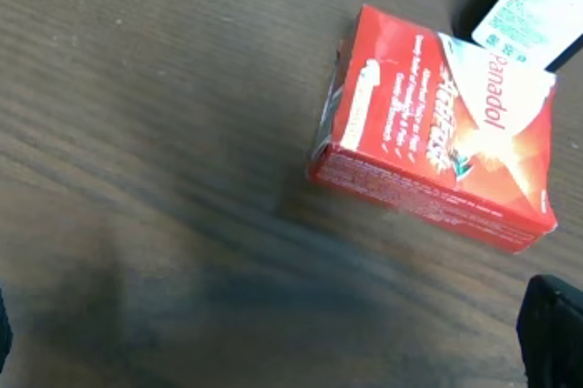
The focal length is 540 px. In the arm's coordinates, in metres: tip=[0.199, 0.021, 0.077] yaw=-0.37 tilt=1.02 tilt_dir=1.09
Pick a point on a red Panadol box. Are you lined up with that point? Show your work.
Red Panadol box: pixel (433, 139)
Where the gripper would land if it went straight down: (190, 368)
Error right in the picture ≈ 0.079 m
Error up in the picture ≈ 0.075 m
Picture right, in the arm's axes = (cos(yaw), sin(yaw)) = (cos(-0.37), sin(-0.37)) = (0.932, -0.362)
Picture up, in the arm's axes = (-sin(yaw), cos(yaw)) = (0.362, 0.932)
Move = error right * picture right + error up * picture up = 0.079 * (0.932, -0.362) + 0.075 * (0.362, 0.932) = (0.101, 0.041) m
New position = tip + move = (0.199, 0.021) + (0.101, 0.041) = (0.300, 0.062) m
Distance to move = sqrt(0.101^2 + 0.041^2) = 0.109 m
Lined up (within 0.02 m)? 0.109 >= 0.02, so no
